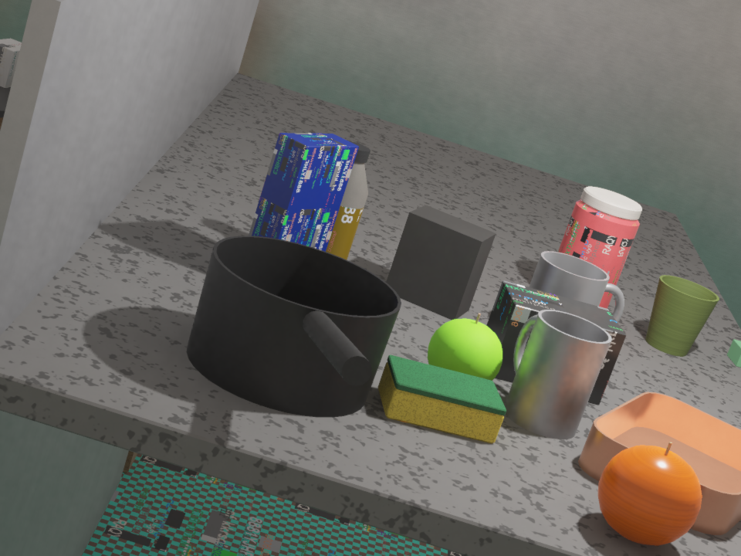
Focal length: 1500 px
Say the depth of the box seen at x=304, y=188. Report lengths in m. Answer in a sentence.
The image puts the box seen at x=304, y=188 at a depth of 1.48 metres.
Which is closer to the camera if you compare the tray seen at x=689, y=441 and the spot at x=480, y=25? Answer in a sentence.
Comparing how far the tray seen at x=689, y=441 and the spot at x=480, y=25 are from the camera, the nearer is the tray seen at x=689, y=441.
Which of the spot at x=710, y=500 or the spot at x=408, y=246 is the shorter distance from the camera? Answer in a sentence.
Between the spot at x=710, y=500 and the spot at x=408, y=246, the one closer to the camera is the spot at x=710, y=500.
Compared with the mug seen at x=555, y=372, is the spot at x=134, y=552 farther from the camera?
yes
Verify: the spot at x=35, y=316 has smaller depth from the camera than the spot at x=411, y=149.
yes
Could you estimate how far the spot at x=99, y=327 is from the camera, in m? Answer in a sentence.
The camera sees the spot at x=99, y=327 at a depth of 1.30 metres.
